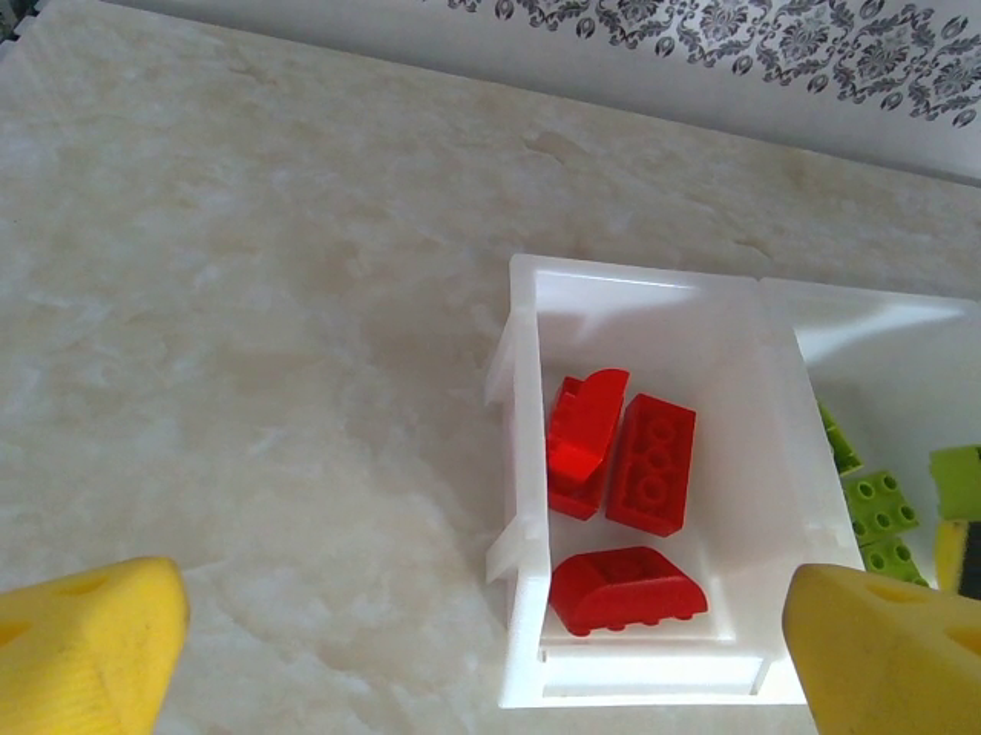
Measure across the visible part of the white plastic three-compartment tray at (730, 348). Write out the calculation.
True span ≈ 18.2 cm
Opposite edges: (733, 277), (733, 702)
Span in pixels = 702 − 277 = 425 px
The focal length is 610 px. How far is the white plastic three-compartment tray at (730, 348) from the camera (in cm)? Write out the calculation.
Depth = focal length × true span / span in pixels = 610 × 18.2 / 425 = 26.1 cm
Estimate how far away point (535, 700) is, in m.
0.225
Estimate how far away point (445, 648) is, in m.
0.262
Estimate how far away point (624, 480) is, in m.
0.286
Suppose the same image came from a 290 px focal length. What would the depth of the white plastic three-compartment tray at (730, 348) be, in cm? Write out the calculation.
Depth = focal length × true span / span in pixels = 290 × 18.2 / 425 = 12.4 cm
